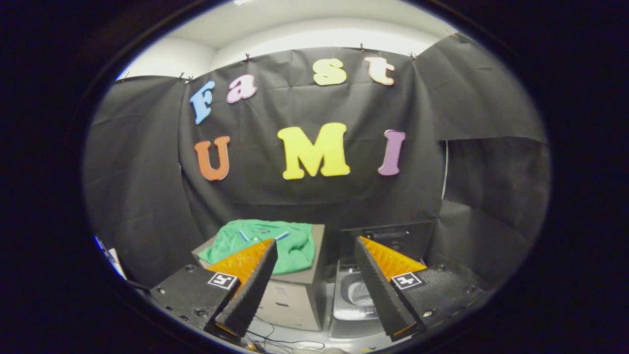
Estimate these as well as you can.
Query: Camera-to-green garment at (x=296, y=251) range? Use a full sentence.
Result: The camera is separated from the green garment at (x=296, y=251) by 35.3 cm.
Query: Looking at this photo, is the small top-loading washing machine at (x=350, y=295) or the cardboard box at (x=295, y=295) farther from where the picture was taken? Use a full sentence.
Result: Comparing the small top-loading washing machine at (x=350, y=295) with the cardboard box at (x=295, y=295), the object at greater depth is the small top-loading washing machine.
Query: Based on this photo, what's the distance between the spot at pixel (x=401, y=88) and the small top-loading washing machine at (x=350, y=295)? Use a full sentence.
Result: The estimated distance from the small top-loading washing machine at (x=350, y=295) to the spot at pixel (x=401, y=88) is 122.0 cm.
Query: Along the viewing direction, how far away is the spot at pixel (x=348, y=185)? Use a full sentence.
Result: The spot at pixel (x=348, y=185) appears at a camera distance of 86.3 cm.
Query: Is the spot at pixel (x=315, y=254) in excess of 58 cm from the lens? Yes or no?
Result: No.
